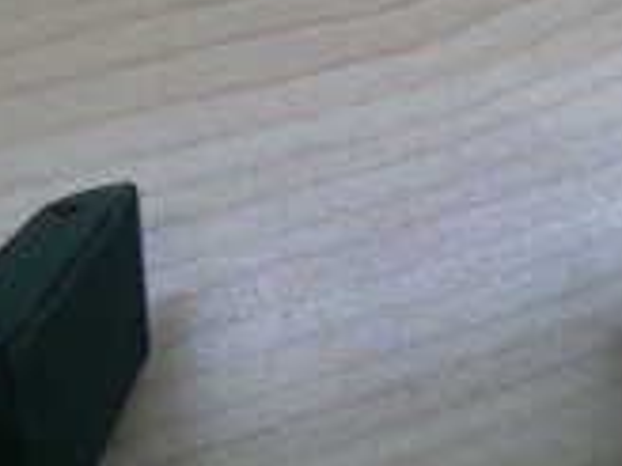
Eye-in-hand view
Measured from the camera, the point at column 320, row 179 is 11.8 cm away.
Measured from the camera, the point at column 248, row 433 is 10.3 cm away.
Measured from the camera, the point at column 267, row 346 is 10.8 cm away.
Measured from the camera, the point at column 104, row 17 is 13.2 cm away.
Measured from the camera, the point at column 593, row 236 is 11.4 cm away.
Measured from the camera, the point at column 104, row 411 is 8.1 cm away.
